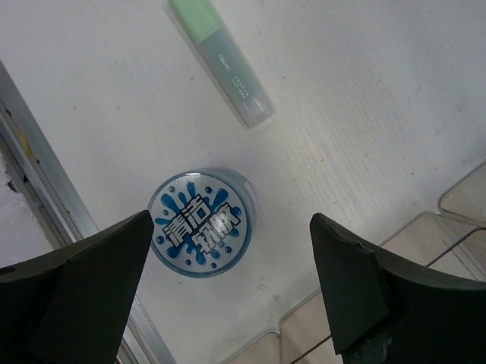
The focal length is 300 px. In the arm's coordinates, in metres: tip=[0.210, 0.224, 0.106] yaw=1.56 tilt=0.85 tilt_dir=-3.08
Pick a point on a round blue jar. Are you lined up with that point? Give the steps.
Round blue jar: at (203, 208)
Spot straight below the gripper: (235, 214)
Error right in the picture ≈ -0.019 m
Error up in the picture ≈ 0.003 m
Picture right, in the arm's axes = (cos(yaw), sin(yaw)) = (cos(1.56), sin(1.56)) = (0.011, 1.000)
Picture up, in the arm's axes = (-sin(yaw), cos(yaw)) = (-1.000, 0.011)
Move = error right * picture right + error up * picture up = -0.019 * (0.011, 1.000) + 0.003 * (-1.000, 0.011) = (-0.003, -0.019) m
Goal = tip + move = (0.210, 0.224) + (-0.003, -0.019) = (0.207, 0.205) m
Distance to move = sqrt((-0.003)^2 + (-0.019)^2) = 0.019 m
Lined up (within 0.02 m)? 0.019 < 0.02, so yes
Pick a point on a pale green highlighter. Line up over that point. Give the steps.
Pale green highlighter: at (205, 26)
Spot straight below the gripper: (235, 214)
Error right in the picture ≈ -0.028 m
Error up in the picture ≈ 0.130 m
Picture right, in the arm's axes = (cos(yaw), sin(yaw)) = (cos(1.56), sin(1.56)) = (0.011, 1.000)
Picture up, in the arm's axes = (-sin(yaw), cos(yaw)) = (-1.000, 0.011)
Move = error right * picture right + error up * picture up = -0.028 * (0.011, 1.000) + 0.130 * (-1.000, 0.011) = (-0.130, -0.027) m
Goal = tip + move = (0.210, 0.224) + (-0.130, -0.027) = (0.080, 0.197) m
Distance to move = sqrt((-0.130)^2 + (-0.027)^2) = 0.133 m
Lined up to begin with (within 0.02 m)? 0.133 >= 0.02, so no
